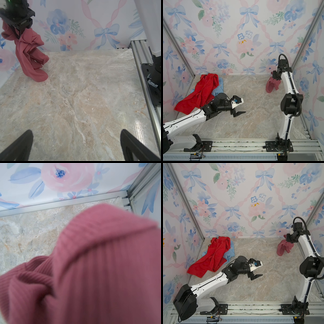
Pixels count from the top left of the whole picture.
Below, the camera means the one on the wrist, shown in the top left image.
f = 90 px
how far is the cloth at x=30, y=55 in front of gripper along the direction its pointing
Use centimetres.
Approximately 39.1 centimetres.

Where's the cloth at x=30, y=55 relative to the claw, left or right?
I'm going with left.

